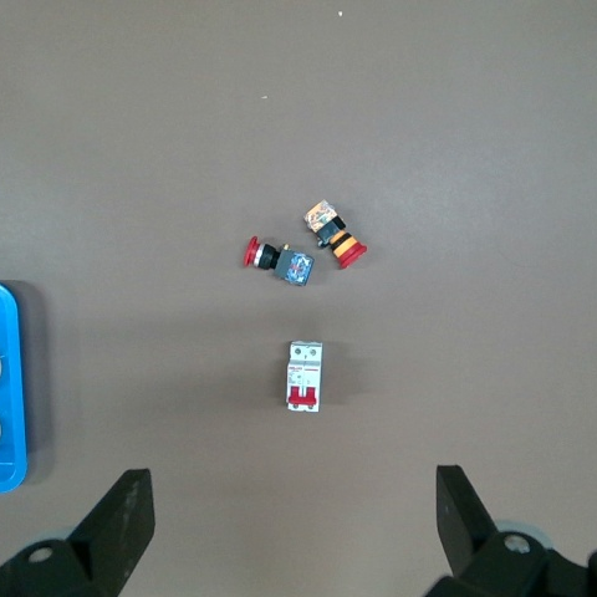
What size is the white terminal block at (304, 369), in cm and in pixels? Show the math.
Physical size ≈ 7.8 cm
Opposite edges: (302, 411), (306, 341)
Apparent size = √((306 − 302)² + (411 − 341)²) = 70 px
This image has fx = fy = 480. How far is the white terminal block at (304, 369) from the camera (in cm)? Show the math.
Depth = focal length × physical size ÷ apparent size = 480 × 7.8 ÷ 70 = 53.5 cm
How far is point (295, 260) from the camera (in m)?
0.551
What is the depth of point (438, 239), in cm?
57.2
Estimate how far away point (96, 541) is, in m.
0.114
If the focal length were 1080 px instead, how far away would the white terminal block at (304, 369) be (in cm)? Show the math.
Depth = focal length × physical size ÷ apparent size = 1080 × 7.8 ÷ 70 = 120.3 cm
